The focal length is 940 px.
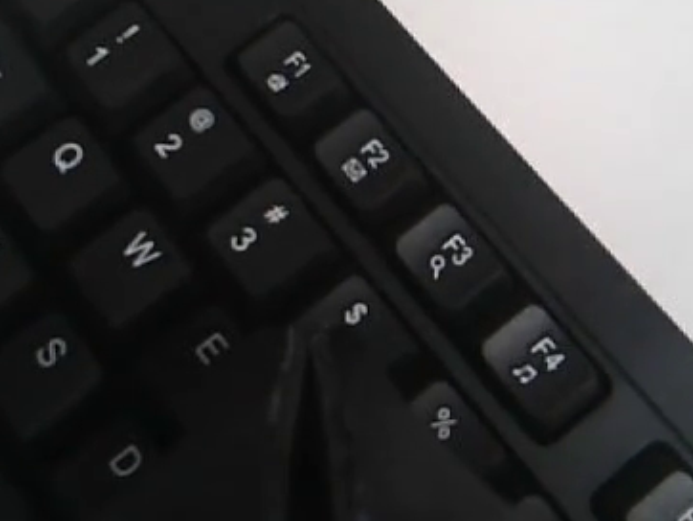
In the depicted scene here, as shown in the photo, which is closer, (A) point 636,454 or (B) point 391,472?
(B) point 391,472

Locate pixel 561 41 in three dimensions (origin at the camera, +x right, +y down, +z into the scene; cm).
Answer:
(3.8, -3.9, 16.8)

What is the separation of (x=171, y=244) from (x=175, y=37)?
34mm

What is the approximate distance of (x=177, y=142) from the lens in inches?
5.61

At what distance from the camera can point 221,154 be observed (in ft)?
0.466

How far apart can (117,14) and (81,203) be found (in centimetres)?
3.1

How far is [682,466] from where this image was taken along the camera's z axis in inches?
5.32

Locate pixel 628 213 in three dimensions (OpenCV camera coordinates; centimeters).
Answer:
(4.7, -0.8, 16.2)

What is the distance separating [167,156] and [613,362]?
0.072 metres

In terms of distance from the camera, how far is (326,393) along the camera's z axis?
0.098m

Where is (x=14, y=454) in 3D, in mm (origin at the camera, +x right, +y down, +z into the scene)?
(-47, 27, 135)

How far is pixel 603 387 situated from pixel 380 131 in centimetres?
4.9

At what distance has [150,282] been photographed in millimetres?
139

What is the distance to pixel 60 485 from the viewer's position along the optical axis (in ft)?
0.439

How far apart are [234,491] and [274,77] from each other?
0.081 m

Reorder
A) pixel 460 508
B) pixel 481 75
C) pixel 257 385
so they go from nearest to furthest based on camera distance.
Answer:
pixel 460 508, pixel 257 385, pixel 481 75

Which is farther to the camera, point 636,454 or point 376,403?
point 636,454

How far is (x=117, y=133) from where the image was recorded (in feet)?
0.470

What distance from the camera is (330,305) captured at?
138 millimetres

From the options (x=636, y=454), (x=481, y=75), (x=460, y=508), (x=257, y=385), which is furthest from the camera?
(x=481, y=75)

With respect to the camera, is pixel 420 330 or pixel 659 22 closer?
pixel 420 330

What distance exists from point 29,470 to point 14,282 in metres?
0.027

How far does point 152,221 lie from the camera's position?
140mm
